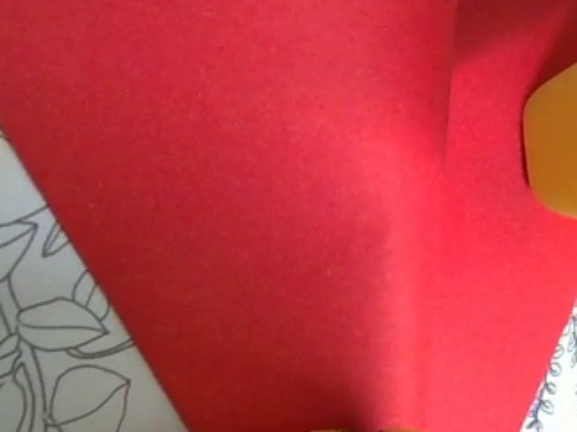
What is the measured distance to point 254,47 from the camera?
0.083 meters

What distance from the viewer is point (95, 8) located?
0.250ft

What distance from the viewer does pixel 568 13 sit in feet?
0.419

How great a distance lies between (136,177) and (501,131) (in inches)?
2.55

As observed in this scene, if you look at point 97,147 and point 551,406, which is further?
point 551,406

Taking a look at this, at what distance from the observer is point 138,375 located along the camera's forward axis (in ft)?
0.275

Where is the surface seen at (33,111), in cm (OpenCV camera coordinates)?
(-2.7, -1.1, 7.5)

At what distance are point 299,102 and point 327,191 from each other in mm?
12

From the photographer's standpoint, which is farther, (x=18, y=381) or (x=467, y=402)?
(x=467, y=402)

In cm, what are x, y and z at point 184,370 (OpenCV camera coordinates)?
(-1.2, 1.9, 8.6)

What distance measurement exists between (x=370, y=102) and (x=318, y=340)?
0.104 ft

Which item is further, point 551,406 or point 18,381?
point 551,406

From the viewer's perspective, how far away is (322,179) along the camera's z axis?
8.9 centimetres

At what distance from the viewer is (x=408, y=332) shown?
0.324ft

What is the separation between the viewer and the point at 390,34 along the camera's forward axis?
0.090 metres

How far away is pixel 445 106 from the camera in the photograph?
0.102 metres

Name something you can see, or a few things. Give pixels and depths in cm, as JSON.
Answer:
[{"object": "paper", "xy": [293, 97], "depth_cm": 8.6}]
